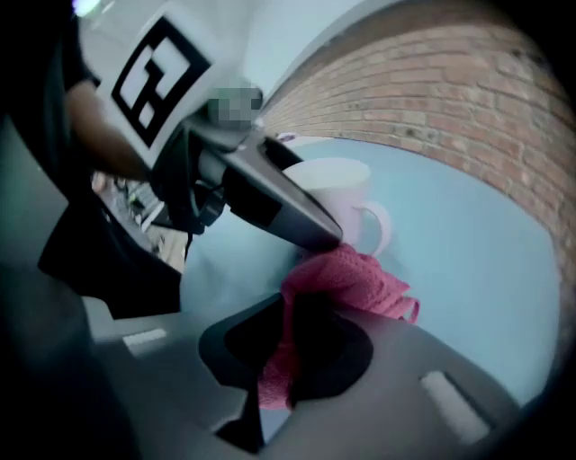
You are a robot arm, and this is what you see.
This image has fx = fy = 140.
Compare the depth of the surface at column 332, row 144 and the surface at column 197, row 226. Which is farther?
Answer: surface at column 332, row 144
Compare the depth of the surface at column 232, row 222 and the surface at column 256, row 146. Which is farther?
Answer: surface at column 232, row 222
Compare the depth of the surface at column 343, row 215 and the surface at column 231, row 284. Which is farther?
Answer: surface at column 231, row 284
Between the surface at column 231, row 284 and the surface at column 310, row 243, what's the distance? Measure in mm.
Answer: 128
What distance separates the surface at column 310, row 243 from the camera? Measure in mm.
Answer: 97
